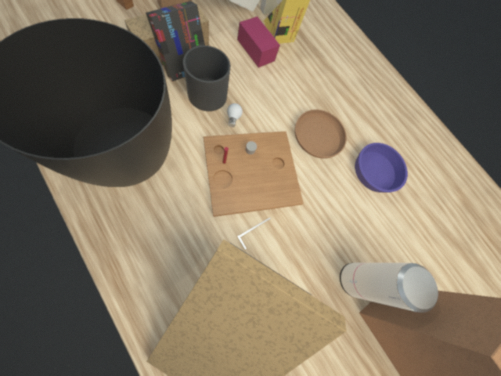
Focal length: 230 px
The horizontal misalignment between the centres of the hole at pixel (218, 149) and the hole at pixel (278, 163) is 11 cm.
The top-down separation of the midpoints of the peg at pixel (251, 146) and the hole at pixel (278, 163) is 6 cm.
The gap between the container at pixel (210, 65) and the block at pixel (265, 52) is 9 cm.
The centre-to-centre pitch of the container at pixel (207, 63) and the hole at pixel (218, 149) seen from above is 12 cm.
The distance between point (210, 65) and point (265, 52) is 12 cm.
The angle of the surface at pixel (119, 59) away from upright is 3°.
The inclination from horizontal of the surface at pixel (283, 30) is 90°.
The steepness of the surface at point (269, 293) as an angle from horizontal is 48°.
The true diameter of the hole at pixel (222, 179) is 3 cm.
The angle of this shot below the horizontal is 70°.
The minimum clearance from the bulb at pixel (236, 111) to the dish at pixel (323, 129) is 10 cm.
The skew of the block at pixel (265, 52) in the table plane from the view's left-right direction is 56°.
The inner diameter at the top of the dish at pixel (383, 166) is 9 cm.
